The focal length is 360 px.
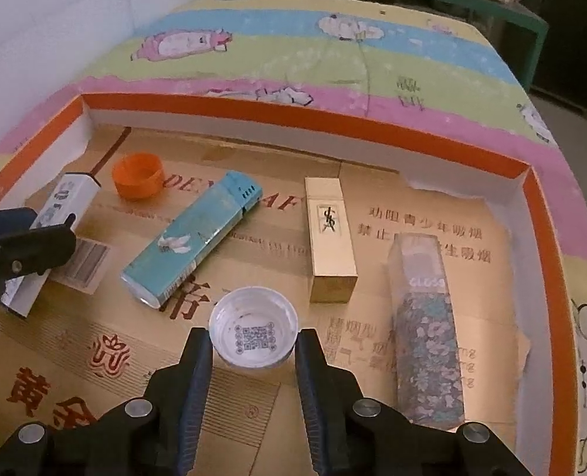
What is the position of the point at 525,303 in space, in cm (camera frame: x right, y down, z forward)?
(11.4, 3.1, 14.8)

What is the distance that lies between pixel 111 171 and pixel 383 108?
19.8 cm

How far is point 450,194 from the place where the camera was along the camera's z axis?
0.638ft

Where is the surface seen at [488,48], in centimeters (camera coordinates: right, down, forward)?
(28.3, -26.6, 40.9)

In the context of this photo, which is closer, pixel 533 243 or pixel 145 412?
pixel 145 412

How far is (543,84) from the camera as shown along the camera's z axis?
148.0 centimetres

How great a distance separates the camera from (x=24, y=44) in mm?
248

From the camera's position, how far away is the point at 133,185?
17.8 centimetres

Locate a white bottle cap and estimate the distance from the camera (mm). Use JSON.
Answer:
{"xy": [254, 335], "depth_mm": 124}

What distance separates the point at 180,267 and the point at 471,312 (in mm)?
129

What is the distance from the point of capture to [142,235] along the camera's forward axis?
0.169m

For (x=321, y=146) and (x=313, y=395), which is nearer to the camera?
(x=313, y=395)

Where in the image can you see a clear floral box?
(427, 331)

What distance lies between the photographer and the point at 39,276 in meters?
0.136

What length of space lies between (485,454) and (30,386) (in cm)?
16.4

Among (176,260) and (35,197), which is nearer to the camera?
(176,260)

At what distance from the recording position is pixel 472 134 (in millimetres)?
246

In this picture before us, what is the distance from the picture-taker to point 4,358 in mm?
121

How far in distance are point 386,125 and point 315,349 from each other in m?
0.132
